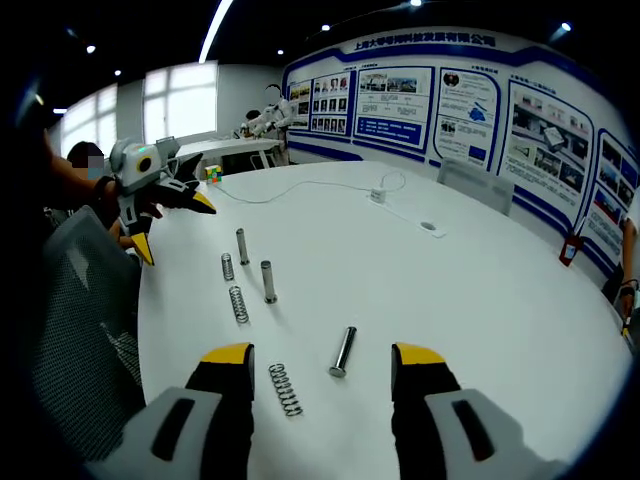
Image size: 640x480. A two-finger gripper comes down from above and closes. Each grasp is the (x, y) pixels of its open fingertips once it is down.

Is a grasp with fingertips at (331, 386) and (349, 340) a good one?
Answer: No

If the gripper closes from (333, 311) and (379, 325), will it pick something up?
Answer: No

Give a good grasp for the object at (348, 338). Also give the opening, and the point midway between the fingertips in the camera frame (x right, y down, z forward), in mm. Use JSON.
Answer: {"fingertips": [[329, 348], [359, 354]], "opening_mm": 32, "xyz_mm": [21, 108, 197]}

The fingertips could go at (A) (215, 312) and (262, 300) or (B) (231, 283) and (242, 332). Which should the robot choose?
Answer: B

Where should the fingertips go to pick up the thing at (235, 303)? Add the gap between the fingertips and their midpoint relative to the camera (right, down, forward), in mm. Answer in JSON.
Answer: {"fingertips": [[233, 282], [245, 332]], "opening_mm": 86, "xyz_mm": [-105, 72, 238]}

